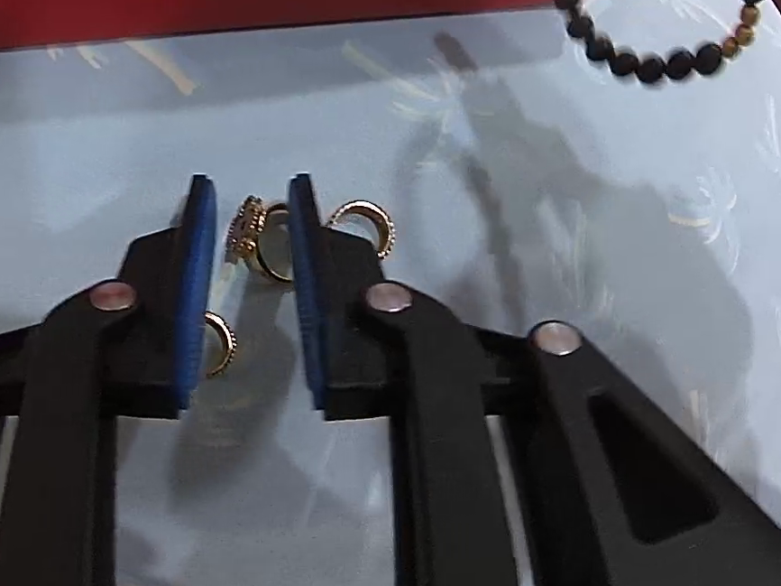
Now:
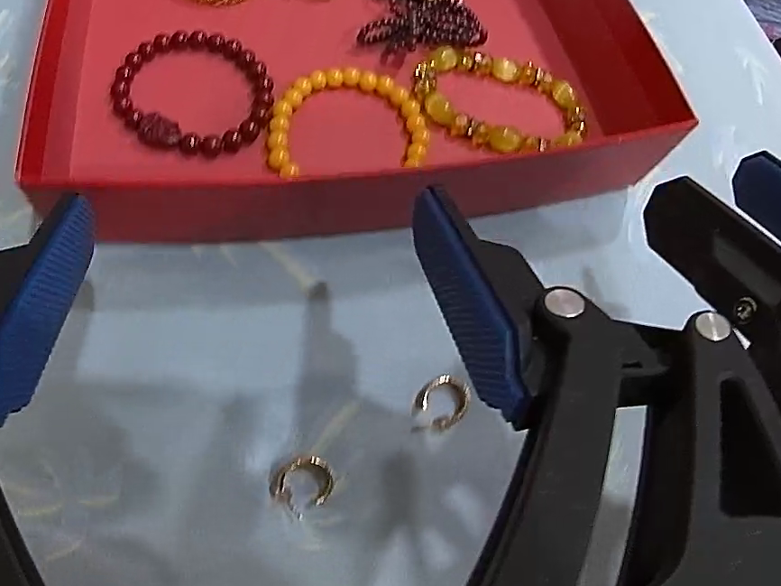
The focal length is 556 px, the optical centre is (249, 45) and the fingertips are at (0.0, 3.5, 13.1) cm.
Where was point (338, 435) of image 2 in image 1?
[236, 290]
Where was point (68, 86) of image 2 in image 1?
out of view
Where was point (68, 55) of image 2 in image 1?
out of view
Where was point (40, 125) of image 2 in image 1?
out of view
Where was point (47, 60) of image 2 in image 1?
out of view
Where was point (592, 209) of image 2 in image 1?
[526, 24]
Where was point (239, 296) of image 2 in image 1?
[107, 102]
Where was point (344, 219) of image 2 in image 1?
out of view
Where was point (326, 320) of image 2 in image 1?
[215, 126]
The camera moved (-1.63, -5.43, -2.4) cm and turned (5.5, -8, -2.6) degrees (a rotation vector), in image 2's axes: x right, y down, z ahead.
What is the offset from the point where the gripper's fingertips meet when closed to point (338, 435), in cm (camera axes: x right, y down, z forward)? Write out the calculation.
In image 1: (236, 290)
Lens distortion: too large to triangulate
Estimated depth ≈ 13.9 cm
Right of the camera ≈ 2.8 cm
Down from the camera ≈ 12.0 cm
Offset = (right, down, depth) − fingertips = (2.8, 12.0, 13.9) − (0.0, 3.5, 13.1) = (2.8, 8.5, 0.8) cm
If I closed now, would that point be between the fingertips? no
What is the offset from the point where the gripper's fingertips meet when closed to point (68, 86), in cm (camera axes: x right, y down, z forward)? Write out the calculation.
In image 1: out of view, so can't triangulate
Estimated depth ≈ 20.2 cm
Right of the camera ≈ -6.9 cm
Down from the camera ≈ 1.5 cm
Offset = (right, down, depth) − fingertips = (-6.9, 1.5, 20.2) − (0.0, 3.5, 13.1) = (-6.9, -2.0, 7.1) cm
If I closed now, would that point be between the fingertips? no
